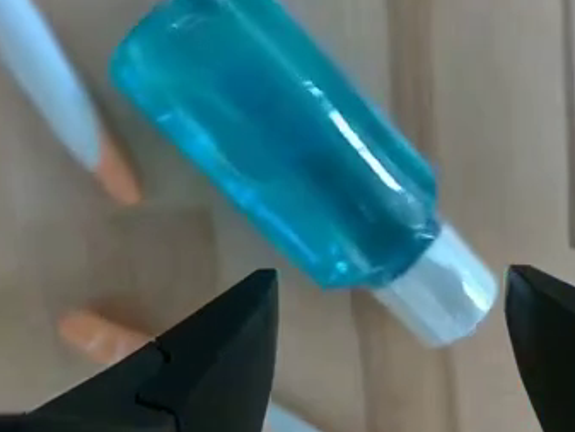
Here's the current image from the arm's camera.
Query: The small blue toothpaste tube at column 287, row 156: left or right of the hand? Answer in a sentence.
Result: Measured against the claw, the small blue toothpaste tube at column 287, row 156 lies left.
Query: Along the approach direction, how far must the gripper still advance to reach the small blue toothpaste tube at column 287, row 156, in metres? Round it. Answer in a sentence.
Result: Depth-wise, along the approach, the small blue toothpaste tube at column 287, row 156 lies in front of the fingers by 0.01m.
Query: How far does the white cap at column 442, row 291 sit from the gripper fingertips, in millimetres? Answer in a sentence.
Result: Distance from the claw tips to the white cap at column 442, row 291 is estimated at 12mm.
